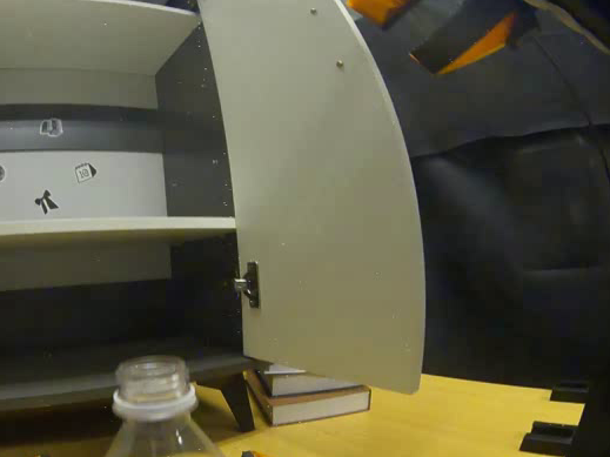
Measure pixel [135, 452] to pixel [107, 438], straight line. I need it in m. 0.42 m
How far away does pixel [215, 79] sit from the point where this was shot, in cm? 52 cm
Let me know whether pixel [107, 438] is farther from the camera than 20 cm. yes
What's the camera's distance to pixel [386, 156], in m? 0.32 m
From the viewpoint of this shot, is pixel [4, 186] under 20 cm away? no
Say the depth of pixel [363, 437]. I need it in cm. 43 cm
